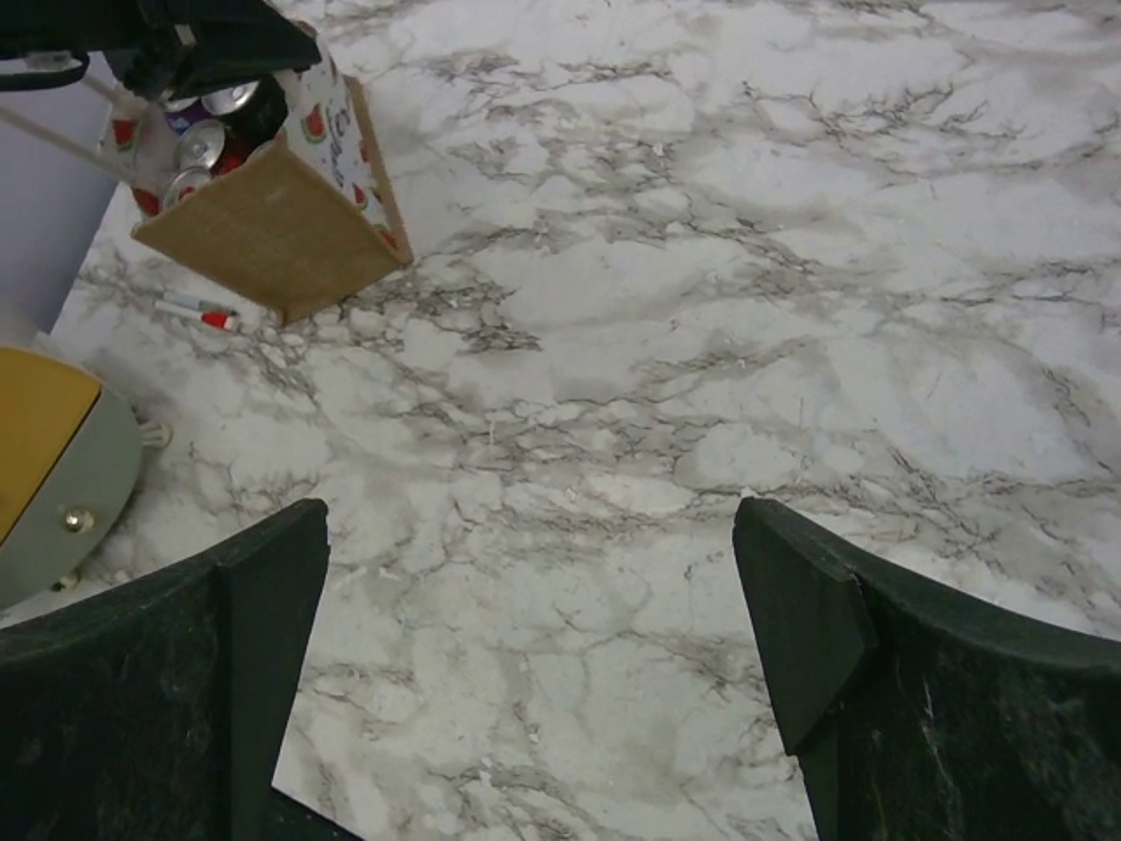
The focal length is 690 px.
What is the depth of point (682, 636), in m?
0.451
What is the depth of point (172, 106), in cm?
46.6
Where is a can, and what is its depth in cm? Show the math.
Location: (254, 106)
Edges: (224, 122), (286, 103)
Size in pixels = sqrt((286 - 224)^2 + (122 - 103)^2) = 65 px
Actual size: about 4.4 cm
Distance = focal length * actual size / size in pixels = 690 * 4.4 / 65 = 46.7 cm
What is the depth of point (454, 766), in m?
0.475
